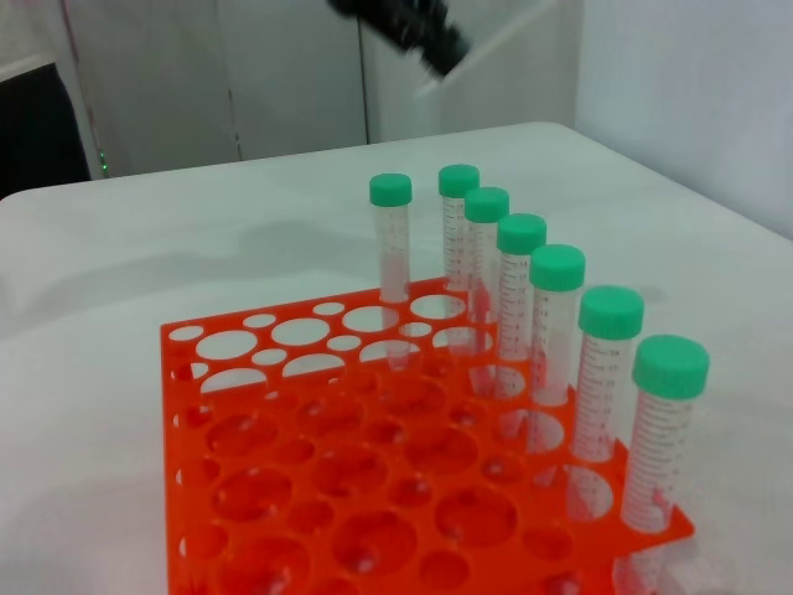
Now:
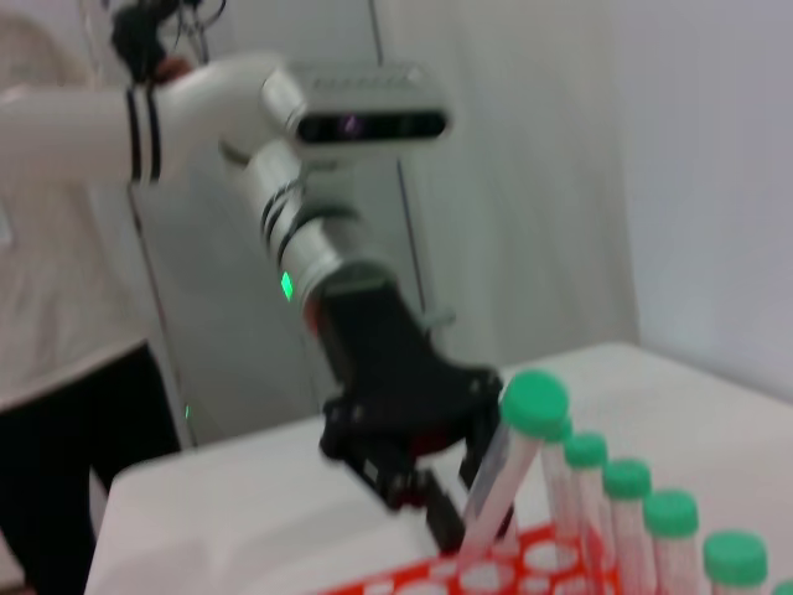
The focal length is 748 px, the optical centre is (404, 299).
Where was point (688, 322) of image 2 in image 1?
[624, 105]
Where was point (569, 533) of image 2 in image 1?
[459, 287]
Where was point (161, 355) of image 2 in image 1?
[72, 90]
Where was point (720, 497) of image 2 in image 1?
[616, 274]
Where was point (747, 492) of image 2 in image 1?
[643, 272]
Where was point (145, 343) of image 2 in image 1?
[52, 68]
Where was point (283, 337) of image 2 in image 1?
[208, 86]
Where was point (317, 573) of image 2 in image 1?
[210, 309]
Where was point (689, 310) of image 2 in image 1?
[628, 92]
